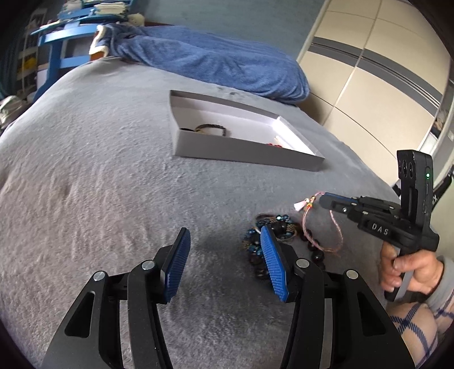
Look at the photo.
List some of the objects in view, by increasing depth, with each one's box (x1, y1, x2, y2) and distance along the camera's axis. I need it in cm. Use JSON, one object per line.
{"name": "gray cardboard box", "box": [170, 91, 324, 171], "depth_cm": 34.9}
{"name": "blue blanket", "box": [96, 24, 309, 104], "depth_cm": 89.8}

